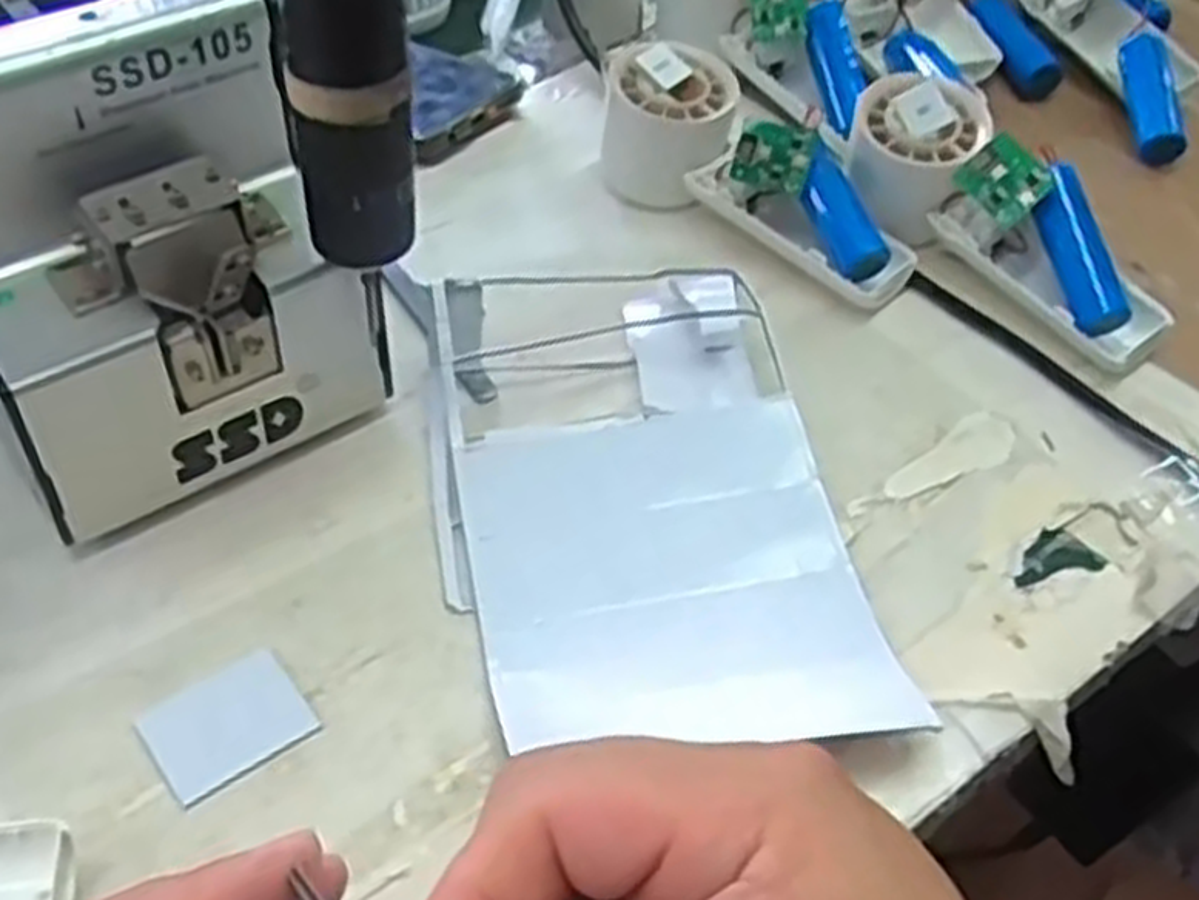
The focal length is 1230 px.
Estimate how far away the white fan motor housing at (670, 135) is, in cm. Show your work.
Endpoints: (672, 41), (672, 209)
Real size ≈ 7.6 cm
Apparent size = 209 - 41 = 168 px
Distance = focal length × real size / apparent size = 1230 × 7.6 / 168 = 55.6 cm
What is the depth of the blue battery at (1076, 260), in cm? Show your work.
Endpoints: (1050, 164), (1115, 329)
Real size ≈ 7.3 cm
Apparent size = √((1115 - 1050)² + (329 - 164)²) = 177 px
Distance = focal length × real size / apparent size = 1230 × 7.3 / 177 = 50.7 cm
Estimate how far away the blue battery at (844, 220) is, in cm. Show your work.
Endpoints: (814, 142), (888, 261)
Real size ≈ 6.0 cm
Apparent size = √((888 - 814)² + (261 - 142)²) = 140 px
Distance = focal length × real size / apparent size = 1230 × 6.0 / 140 = 52.7 cm
